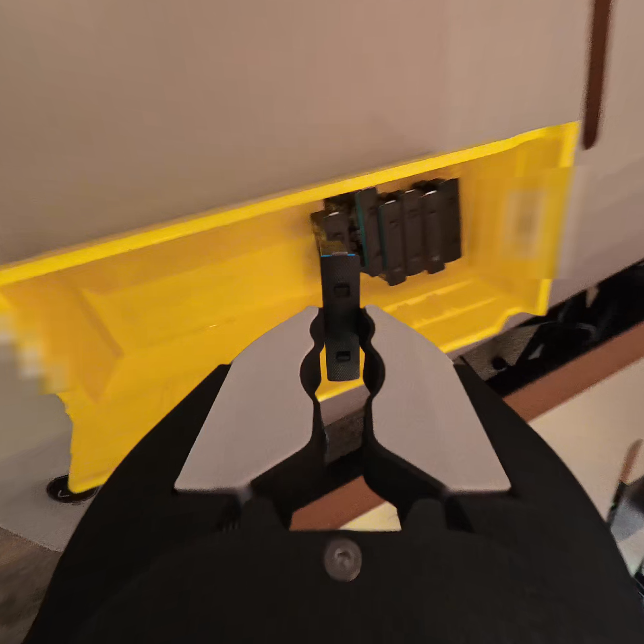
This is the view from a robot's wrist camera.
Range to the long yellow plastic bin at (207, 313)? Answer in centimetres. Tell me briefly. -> From the lens, the long yellow plastic bin at (207, 313) is about 24.3 centimetres away.
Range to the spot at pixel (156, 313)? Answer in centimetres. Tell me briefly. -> From the lens, the spot at pixel (156, 313) is about 23.4 centimetres away.
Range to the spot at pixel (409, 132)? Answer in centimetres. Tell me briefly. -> From the lens, the spot at pixel (409, 132) is about 22.8 centimetres away.
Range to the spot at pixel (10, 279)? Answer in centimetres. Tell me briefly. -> From the lens, the spot at pixel (10, 279) is about 11.7 centimetres away.
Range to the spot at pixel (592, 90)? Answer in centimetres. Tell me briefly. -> From the lens, the spot at pixel (592, 90) is about 24.8 centimetres away.
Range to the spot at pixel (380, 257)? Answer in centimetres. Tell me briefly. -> From the lens, the spot at pixel (380, 257) is about 21.7 centimetres away.
